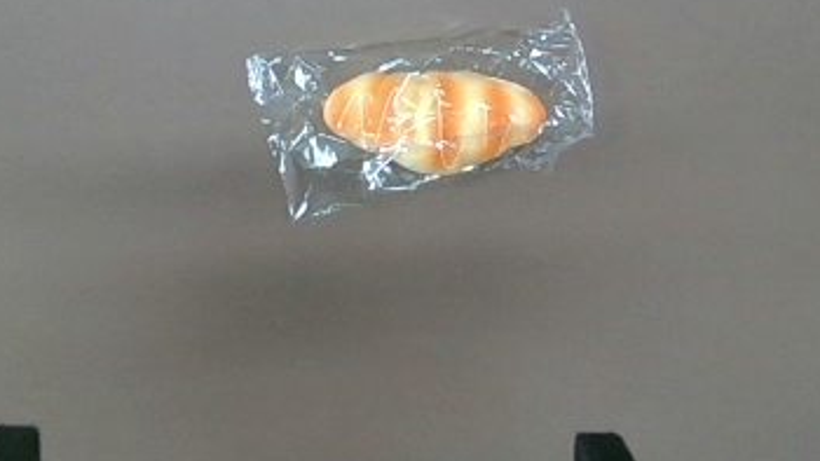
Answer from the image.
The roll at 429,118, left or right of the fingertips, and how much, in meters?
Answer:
Roughly 0.052 m right.
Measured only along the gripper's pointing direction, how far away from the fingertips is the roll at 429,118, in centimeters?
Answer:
39.2 cm from the fingertips.
